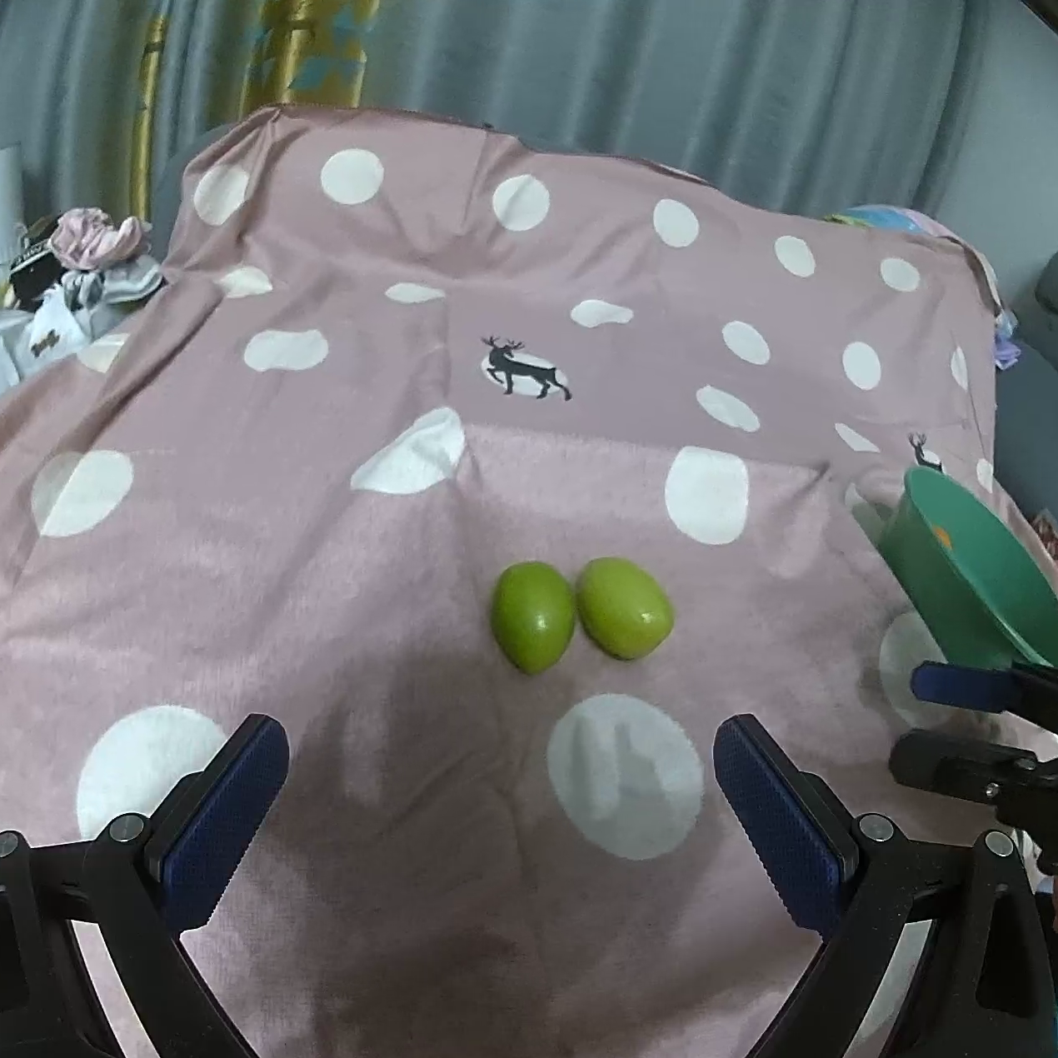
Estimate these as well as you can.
<question>Am I right that the green fruit at (625, 611) is wider than 3 centimeters? True or false?</question>
<answer>True.</answer>
